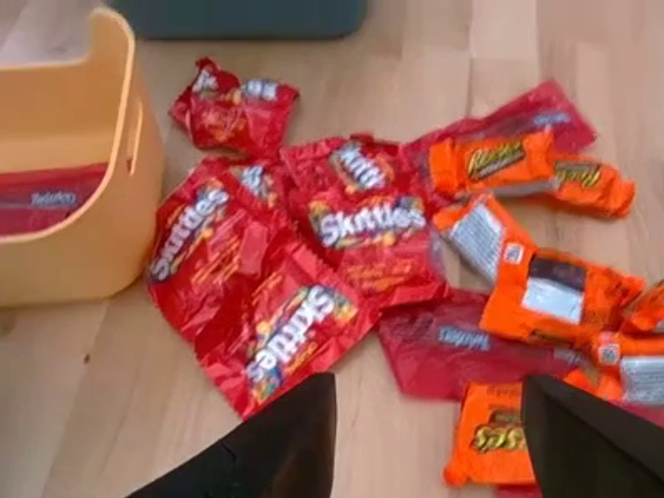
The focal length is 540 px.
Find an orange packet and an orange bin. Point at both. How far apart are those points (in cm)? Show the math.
Orange packet: at (490, 457), depth ≈ 23.8 cm
Orange bin: at (59, 114), depth ≈ 32.1 cm
Gap across the image ≈ 30.2 cm
Depth gap = 32.1 − 23.8 = 8.3 cm
Total distance = √(gap across the image² + depth gap²) = √(30.2² + 8.3²) = 31.3 cm
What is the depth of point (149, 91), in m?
0.361
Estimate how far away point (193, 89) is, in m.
0.340
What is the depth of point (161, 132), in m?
0.343
